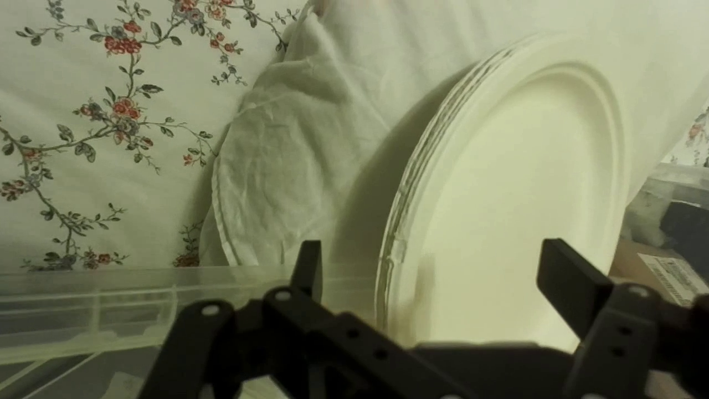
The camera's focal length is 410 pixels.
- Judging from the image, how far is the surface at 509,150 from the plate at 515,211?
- around 0.049 m
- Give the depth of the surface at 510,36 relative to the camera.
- around 0.247 m
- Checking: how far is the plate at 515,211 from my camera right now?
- around 0.273 m
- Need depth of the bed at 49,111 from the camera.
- around 0.305 m
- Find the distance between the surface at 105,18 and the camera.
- around 0.299 m
